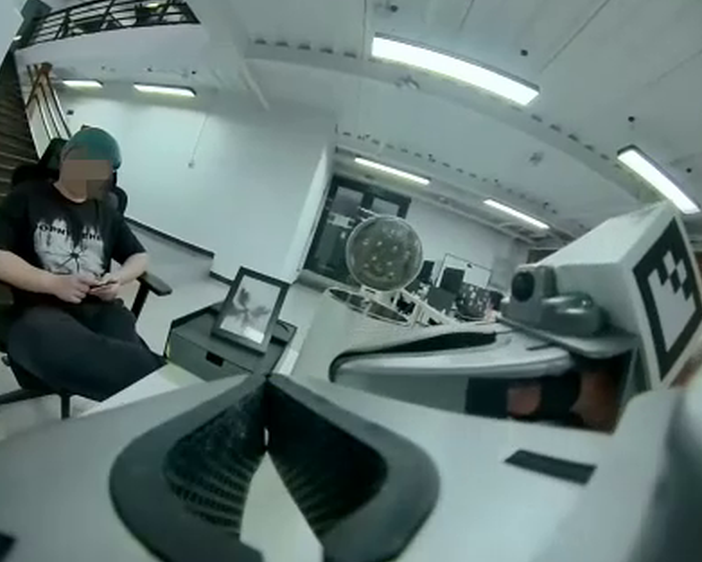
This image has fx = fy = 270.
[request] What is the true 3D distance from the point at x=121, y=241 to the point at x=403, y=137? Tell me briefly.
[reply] Estimated: 3.84 metres.
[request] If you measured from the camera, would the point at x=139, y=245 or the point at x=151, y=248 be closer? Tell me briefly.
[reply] The point at x=139, y=245, I think.
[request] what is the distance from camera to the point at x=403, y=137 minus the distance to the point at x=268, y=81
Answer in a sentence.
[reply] It's 0.84 metres deeper.
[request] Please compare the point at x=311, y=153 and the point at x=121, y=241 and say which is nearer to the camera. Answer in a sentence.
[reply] The point at x=121, y=241 is closer.
